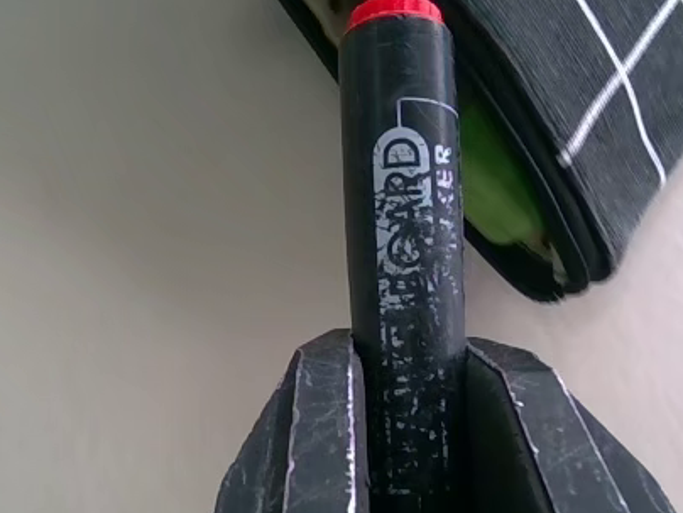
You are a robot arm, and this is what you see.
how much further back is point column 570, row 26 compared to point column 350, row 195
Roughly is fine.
4 cm

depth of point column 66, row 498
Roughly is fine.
13 cm

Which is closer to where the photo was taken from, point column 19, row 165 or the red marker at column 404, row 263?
The red marker at column 404, row 263

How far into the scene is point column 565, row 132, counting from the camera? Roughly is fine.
13 cm

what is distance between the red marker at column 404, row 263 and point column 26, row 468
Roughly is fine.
9 cm

